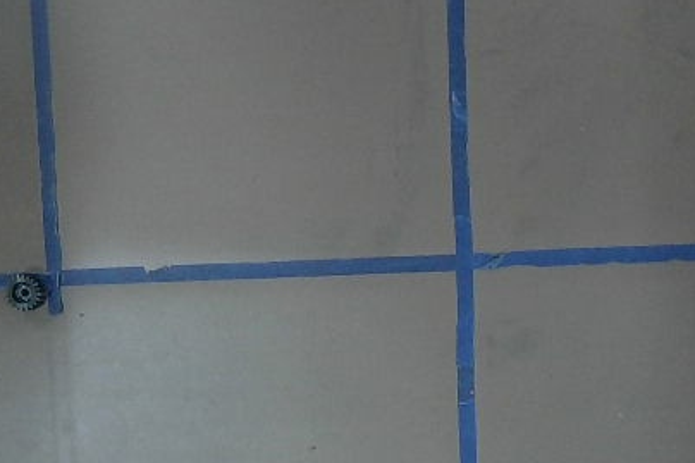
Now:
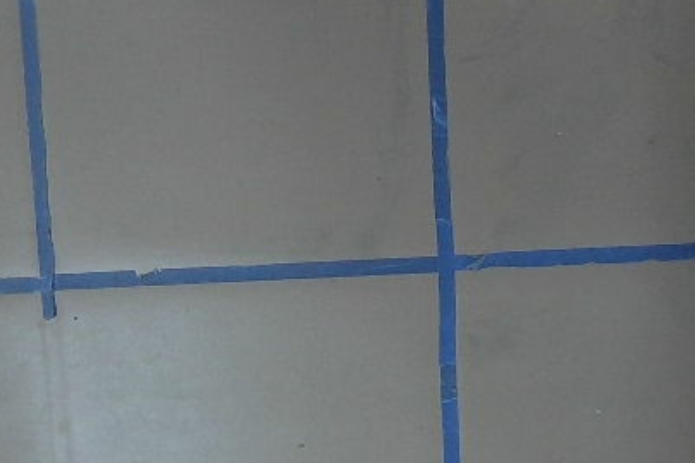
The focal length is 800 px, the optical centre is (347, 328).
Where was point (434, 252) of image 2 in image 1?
[452, 250]
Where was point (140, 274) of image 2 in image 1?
[149, 270]
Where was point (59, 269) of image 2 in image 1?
[66, 264]
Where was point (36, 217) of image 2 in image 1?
[44, 211]
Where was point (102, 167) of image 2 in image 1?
[112, 160]
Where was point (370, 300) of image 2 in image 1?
[386, 299]
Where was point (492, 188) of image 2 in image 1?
[513, 185]
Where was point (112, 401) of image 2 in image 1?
[119, 401]
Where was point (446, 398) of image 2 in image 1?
[463, 401]
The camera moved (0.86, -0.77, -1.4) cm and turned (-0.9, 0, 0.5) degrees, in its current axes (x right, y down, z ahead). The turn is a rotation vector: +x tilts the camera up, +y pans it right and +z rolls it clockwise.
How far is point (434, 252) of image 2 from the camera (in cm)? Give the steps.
In image 1: (452, 250)
Lens distortion: small
Corrected for the turn = (452, 250) rotated by (0.9, 0, -0.5) degrees = (451, 236)
Parallax in x = 451 − 434 = 17 px
Pixels from centre = 451 − 347 = 104 px
Depth = (focal length × move right − pixels from centre × move ahead) / parallax = (800 × 0.86 − 104 × (-1.4)) / 17 = (688 − (-145.6)) / 17 = 833.6 / 17 = 49.0 cm
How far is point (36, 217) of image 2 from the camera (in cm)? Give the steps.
In image 1: (44, 211)
Lens distortion: small
Corrected for the turn = (44, 211) rotated by (0.9, 0, -0.5) degrees = (42, 201)
Parallax in y = 201 − 217 = -16 px
Pixels from centre = 201 − 328 = -127 px
Depth = (focal length × move down − pixels from centre × move ahead) / parallax = (800 × (-0.77) − (-127) × (-1.4)) / (-16) = (-616 − 177.8) / (-16) = -793.8 / (-16) = 49.6 cm
